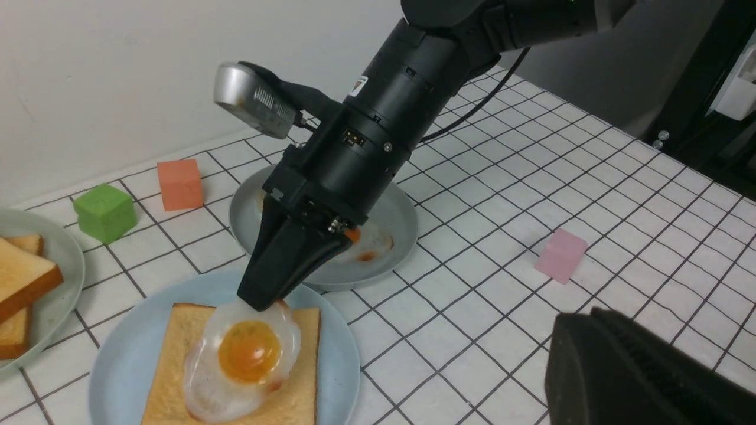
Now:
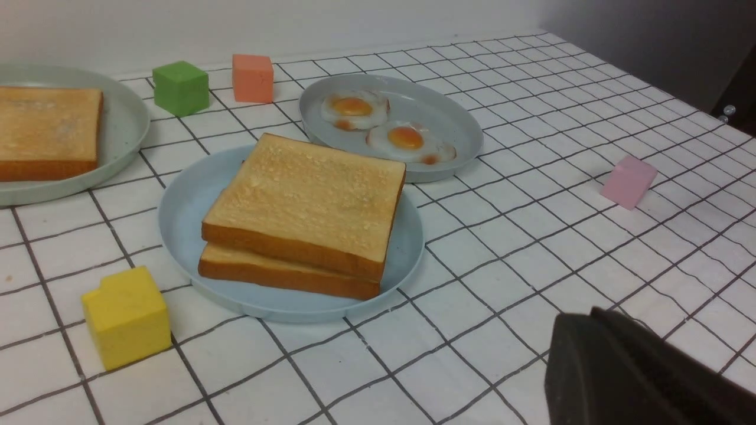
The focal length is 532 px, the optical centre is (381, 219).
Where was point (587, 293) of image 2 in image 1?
[524, 400]
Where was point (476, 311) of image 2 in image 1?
out of view
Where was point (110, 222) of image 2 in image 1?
[42, 400]
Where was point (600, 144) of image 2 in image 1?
[536, 202]
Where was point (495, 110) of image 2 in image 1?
[432, 175]
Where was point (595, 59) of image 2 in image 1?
[533, 89]
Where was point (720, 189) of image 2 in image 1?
[652, 240]
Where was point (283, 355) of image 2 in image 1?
out of view
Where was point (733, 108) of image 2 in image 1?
[667, 134]
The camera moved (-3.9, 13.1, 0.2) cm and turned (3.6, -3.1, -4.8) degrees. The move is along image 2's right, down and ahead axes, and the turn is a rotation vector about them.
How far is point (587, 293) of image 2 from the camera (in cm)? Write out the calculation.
Same point in image 1: (524, 400)
Lens distortion: small
Without the rotation = (524, 400) rotated by (-3.6, 3.1, 4.8) degrees = (541, 455)
Parallax in y = 455 - 293 = 162 px
Pixels from centre = 455 - 219 = 236 px
Depth = (focal length * move down - pixels from centre * move ahead) / parallax = (532 * 13.1 - 236 * 0.2) / 162 = (6969.2 - 47.2) / 162 = 6922 / 162 = 42.7 cm
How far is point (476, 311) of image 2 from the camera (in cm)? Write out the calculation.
Same point in image 1: out of view, so can't triangulate
Depth ~ 38.9 cm
